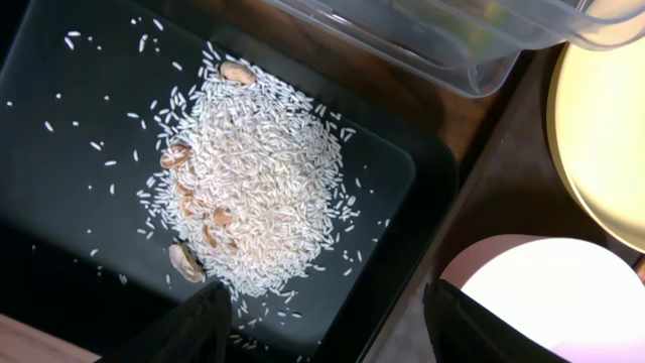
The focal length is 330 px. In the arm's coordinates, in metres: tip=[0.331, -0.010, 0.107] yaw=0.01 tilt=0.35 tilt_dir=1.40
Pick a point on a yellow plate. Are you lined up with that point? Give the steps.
Yellow plate: at (597, 92)
Where the gripper would land: (311, 217)
Gap right in the image ~ 0.177 m
Gap up in the image ~ 0.079 m
Image right, in the arm's axes = (cos(yaw), sin(yaw)) = (cos(0.01), sin(0.01)) = (1.000, 0.010)
Image up, in the arm's axes = (-sin(yaw), cos(yaw)) = (-0.010, 1.000)
Move = gap right * image right + gap up * image up = 0.177 * (1.000, 0.010) + 0.079 * (-0.010, 1.000) = (0.176, 0.081) m
New position = tip + move = (0.331, -0.010) + (0.176, 0.081) = (0.507, 0.071) m
Length of the move = sqrt(0.176**2 + 0.081**2) = 0.194 m
Lined up (within 0.02 m)? 0.194 >= 0.02, so no
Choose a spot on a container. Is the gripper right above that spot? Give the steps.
Container: at (456, 40)
Where the gripper would land: (311, 217)
Gap right in the image ~ 0.078 m
Gap up in the image ~ 0.102 m
Image right, in the arm's axes = (cos(yaw), sin(yaw)) = (cos(0.01), sin(0.01)) = (1.000, 0.010)
Image up, in the arm's axes = (-sin(yaw), cos(yaw)) = (-0.010, 1.000)
Move = gap right * image right + gap up * image up = 0.078 * (1.000, 0.010) + 0.102 * (-0.010, 1.000) = (0.077, 0.103) m
New position = tip + move = (0.331, -0.010) + (0.077, 0.103) = (0.408, 0.093) m
Length of the move = sqrt(0.077**2 + 0.103**2) = 0.129 m
Lined up (within 0.02 m)? 0.129 >= 0.02, so no
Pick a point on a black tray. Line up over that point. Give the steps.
Black tray: at (50, 207)
Where the gripper would land: (311, 217)
Gap right in the image ~ -0.162 m
Gap up in the image ~ 0.005 m
Image right, in the arm's axes = (cos(yaw), sin(yaw)) = (cos(0.01), sin(0.01)) = (1.000, 0.010)
Image up, in the arm's axes = (-sin(yaw), cos(yaw)) = (-0.010, 1.000)
Move = gap right * image right + gap up * image up = -0.162 * (1.000, 0.010) + 0.005 * (-0.010, 1.000) = (-0.162, 0.003) m
New position = tip + move = (0.331, -0.010) + (-0.162, 0.003) = (0.169, -0.007) m
Length of the move = sqrt((-0.162)**2 + 0.003**2) = 0.162 m
Lined up to begin with (within 0.02 m)? 0.162 >= 0.02, so no
